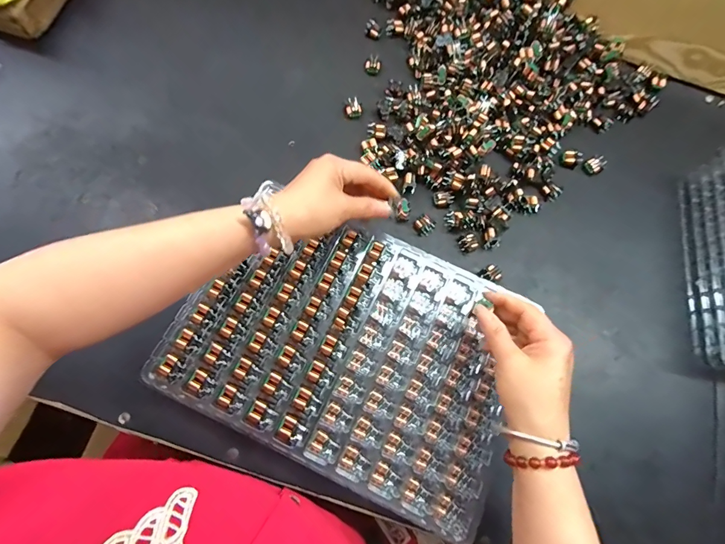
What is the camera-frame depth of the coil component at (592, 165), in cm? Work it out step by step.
Edge pixels: (581, 164), (606, 164)
Physical span parallel to the image plane ≈ 3.2 cm
Span in the image = 606 - 581 = 25 px
Focal length ≈ 360 px
Distance = focal length * physical span / span in the image = 360 * 3.2 / 25 = 46.1 cm
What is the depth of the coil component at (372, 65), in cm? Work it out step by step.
Edge pixels: (372, 54), (372, 76)
Physical span parallel to the image plane ≈ 2.9 cm
Span in the image = 76 - 54 = 22 px
Distance = focal length * physical span / span in the image = 360 * 2.9 / 22 = 47.5 cm
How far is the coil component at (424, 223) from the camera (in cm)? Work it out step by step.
Edge pixels: (417, 234), (432, 219)
Physical span parallel to the image plane ≈ 2.5 cm
Span in the image = sqrt((432 - 417)^2 + (234 - 219)^2) = 21 px
Distance = focal length * physical span / span in the image = 360 * 2.5 / 21 = 42.9 cm
